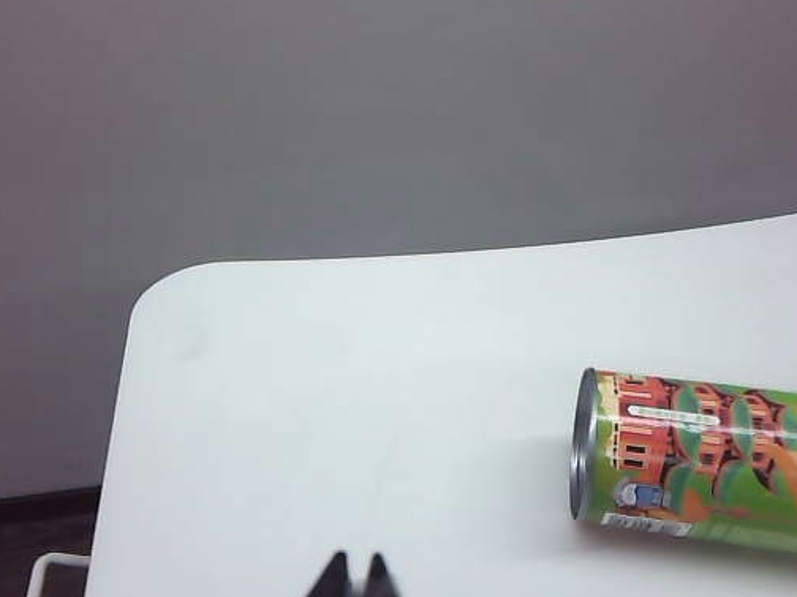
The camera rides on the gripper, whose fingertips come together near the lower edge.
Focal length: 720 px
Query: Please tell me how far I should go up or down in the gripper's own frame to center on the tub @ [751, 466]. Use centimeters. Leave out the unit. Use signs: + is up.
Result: -11.1
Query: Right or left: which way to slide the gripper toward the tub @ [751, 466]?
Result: right
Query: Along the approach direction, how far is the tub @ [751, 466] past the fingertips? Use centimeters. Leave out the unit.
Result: 14.5
